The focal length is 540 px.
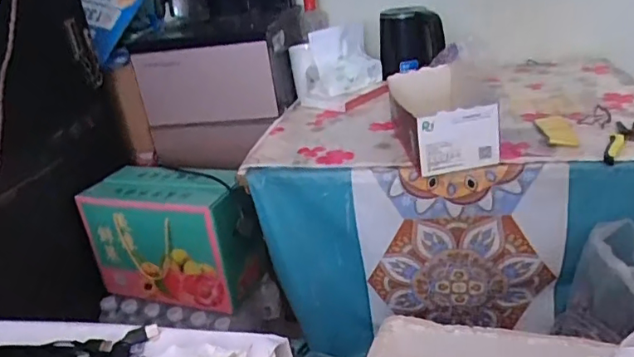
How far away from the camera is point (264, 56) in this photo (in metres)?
1.058

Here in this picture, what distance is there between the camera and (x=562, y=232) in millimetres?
865

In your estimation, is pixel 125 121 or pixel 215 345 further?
pixel 125 121

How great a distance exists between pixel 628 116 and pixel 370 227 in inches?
18.82

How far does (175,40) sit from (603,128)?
879mm

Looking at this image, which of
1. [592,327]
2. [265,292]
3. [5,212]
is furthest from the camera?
[265,292]

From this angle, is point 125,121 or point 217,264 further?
point 125,121

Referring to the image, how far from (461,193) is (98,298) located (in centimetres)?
76.9

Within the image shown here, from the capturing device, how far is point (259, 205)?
91.2 centimetres

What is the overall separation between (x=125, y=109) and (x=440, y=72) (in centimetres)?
72.2

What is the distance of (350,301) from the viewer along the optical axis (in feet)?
3.139

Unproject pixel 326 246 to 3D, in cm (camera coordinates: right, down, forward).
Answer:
(1.6, 11.3, 91.1)

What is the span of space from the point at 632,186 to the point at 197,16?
0.905 meters

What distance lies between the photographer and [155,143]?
1.220m

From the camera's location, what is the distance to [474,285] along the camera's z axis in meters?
0.910

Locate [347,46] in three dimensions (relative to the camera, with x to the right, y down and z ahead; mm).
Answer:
(67, -295, 1210)

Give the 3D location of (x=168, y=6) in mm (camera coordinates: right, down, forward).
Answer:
(-321, -373, 1176)

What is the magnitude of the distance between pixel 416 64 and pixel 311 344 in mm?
641

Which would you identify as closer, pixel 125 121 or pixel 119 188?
pixel 119 188

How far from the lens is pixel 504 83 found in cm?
119.4

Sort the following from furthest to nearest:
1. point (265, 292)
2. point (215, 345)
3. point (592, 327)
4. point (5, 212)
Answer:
point (265, 292) > point (5, 212) > point (592, 327) > point (215, 345)

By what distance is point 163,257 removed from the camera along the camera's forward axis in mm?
1038

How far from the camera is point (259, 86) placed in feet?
3.544
